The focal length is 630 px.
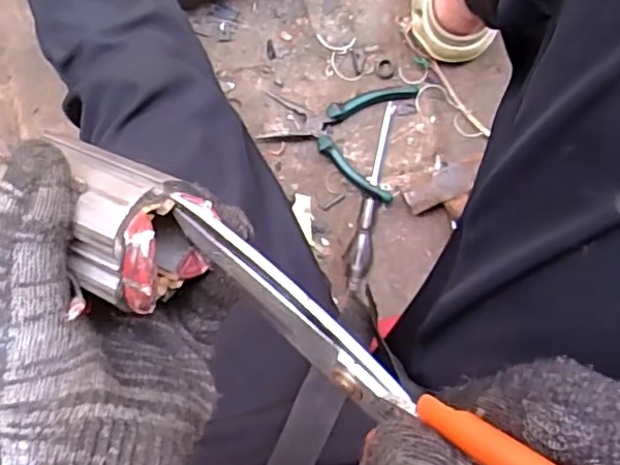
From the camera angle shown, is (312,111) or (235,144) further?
(312,111)

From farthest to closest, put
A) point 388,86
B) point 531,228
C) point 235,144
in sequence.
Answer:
point 388,86, point 235,144, point 531,228

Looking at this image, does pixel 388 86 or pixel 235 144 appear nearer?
pixel 235 144

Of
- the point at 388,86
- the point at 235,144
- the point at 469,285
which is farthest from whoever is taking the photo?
the point at 388,86

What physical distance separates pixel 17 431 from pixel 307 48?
0.584 m

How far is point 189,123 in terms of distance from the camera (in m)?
0.526

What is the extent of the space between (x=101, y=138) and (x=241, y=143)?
4.58 inches

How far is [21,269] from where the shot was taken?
199 millimetres

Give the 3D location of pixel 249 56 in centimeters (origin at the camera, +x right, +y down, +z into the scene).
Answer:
(-6.9, -20.1, 71.9)

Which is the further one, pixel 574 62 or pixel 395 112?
pixel 395 112

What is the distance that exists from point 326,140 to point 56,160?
1.687 ft

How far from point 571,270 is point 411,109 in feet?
1.390

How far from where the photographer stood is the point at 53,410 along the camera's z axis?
20.2cm

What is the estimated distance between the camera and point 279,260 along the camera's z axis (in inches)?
19.16

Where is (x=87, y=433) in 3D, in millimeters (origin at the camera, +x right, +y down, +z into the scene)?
(-73, 66, 208)

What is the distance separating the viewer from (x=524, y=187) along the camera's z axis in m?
0.322

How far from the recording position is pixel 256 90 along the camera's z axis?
721 millimetres

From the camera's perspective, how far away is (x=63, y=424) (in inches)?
8.01

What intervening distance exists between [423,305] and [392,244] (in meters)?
0.292

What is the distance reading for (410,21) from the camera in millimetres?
686

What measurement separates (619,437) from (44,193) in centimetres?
18.1

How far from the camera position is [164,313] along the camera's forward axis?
0.257 m

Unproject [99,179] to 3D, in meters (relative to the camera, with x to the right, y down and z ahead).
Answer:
(-0.071, -0.018, 0.212)
